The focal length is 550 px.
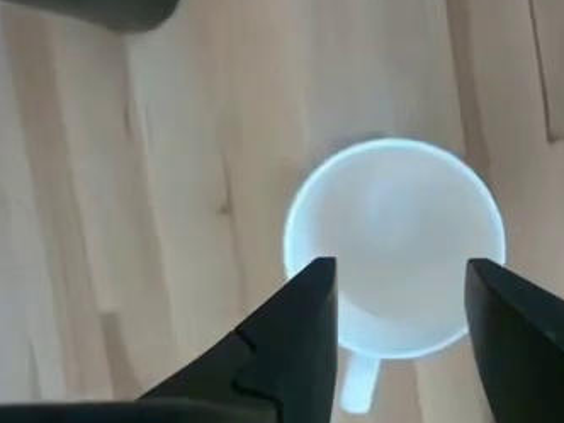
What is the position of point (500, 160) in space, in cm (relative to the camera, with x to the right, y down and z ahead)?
(11.8, -2.7, 28.5)

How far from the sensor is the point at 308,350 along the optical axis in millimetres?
72

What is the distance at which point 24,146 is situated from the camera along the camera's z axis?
34.5 cm

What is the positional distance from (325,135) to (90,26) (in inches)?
5.84

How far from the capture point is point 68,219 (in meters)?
0.344

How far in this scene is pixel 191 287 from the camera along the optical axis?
0.332 meters

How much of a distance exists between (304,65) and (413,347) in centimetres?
16.3

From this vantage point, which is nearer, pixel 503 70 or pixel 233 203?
pixel 503 70

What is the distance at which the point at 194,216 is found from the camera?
32.7 centimetres

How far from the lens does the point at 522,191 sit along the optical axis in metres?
0.284

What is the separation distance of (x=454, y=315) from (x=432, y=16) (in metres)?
0.160

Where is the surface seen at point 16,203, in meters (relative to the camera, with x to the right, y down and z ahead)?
(-0.154, -0.006, 0.351)

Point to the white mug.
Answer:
(396,243)

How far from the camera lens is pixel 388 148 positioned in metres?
0.212

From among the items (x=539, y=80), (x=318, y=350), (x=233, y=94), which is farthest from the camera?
(x=233, y=94)

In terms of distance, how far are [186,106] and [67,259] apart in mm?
115

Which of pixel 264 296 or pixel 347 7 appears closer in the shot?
pixel 347 7

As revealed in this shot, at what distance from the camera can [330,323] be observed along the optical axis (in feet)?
0.286
